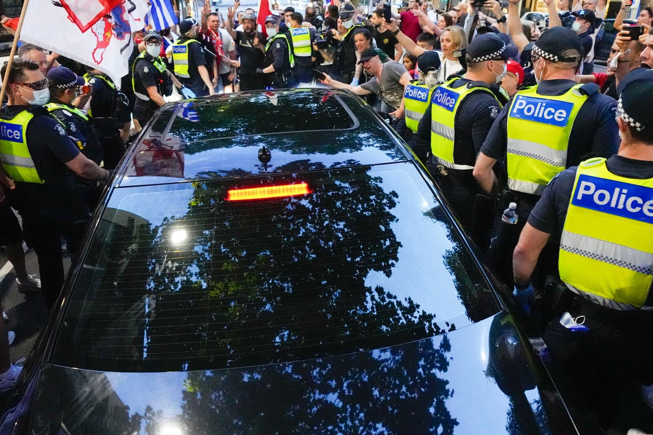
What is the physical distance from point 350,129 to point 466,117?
4.78ft

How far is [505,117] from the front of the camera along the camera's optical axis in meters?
3.42

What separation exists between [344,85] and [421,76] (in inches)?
77.5

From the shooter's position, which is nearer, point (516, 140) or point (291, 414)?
point (291, 414)

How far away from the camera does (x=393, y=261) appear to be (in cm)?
206

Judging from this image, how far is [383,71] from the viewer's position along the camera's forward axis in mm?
6136

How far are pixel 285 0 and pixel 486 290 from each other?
5665 centimetres

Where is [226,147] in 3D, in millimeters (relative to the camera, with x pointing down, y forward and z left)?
(-342, 2588, 494)

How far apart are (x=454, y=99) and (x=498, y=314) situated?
240 centimetres

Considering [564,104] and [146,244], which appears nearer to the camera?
[146,244]

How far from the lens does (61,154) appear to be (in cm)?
344

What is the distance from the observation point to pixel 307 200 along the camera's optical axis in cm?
224

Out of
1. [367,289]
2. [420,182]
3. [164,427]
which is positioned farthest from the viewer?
[420,182]

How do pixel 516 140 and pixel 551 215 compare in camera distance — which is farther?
pixel 516 140

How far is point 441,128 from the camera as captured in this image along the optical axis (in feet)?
13.7

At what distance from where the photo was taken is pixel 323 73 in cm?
822

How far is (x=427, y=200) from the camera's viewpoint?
7.58ft

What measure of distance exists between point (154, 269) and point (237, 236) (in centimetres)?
34

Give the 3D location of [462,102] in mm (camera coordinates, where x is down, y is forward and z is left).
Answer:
(-842, 3935, -990)

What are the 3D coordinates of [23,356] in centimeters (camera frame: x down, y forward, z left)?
(99, 364, 215)

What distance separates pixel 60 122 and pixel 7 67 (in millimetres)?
467

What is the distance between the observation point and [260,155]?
7.98ft

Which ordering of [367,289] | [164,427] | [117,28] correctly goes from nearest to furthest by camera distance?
[164,427] < [367,289] < [117,28]
